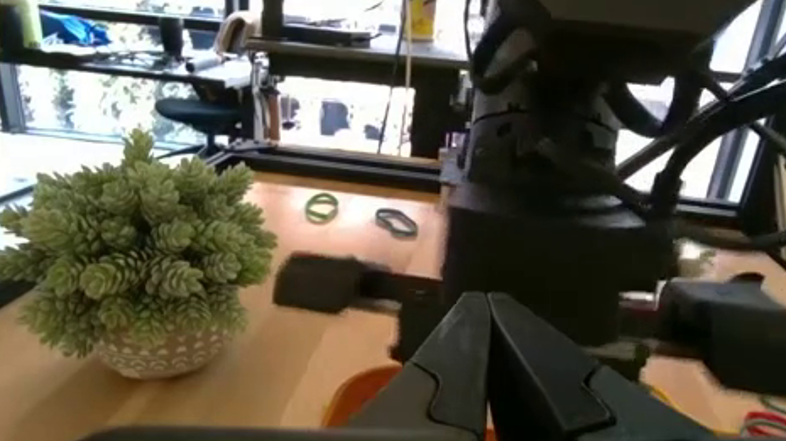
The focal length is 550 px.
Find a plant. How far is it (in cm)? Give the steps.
Position in the image: (142, 252)
Opposite edges: (110, 165), (145, 344)
Size in pixels = √((145 − 110)² + (344 − 165)²) = 182 px
Real size ≈ 10.4 cm
Distance from the camera = focal length × real size ÷ size in pixels = 550 × 10.4 ÷ 182 = 31.4 cm
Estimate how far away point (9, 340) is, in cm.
37.3
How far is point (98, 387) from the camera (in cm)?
33.9
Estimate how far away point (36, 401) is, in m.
0.32
